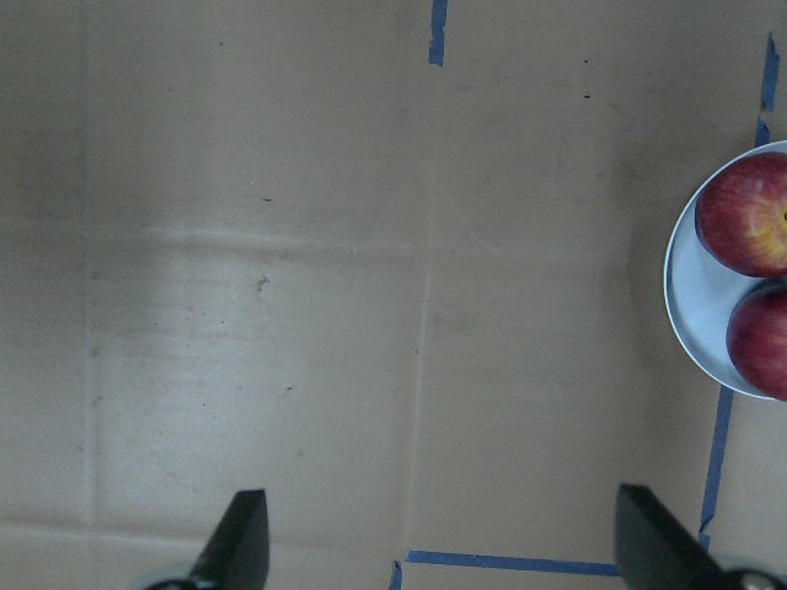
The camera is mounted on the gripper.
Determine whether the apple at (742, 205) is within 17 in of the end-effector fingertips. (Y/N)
Y
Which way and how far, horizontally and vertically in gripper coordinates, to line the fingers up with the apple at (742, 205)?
right by 7.7 in / up by 3.7 in
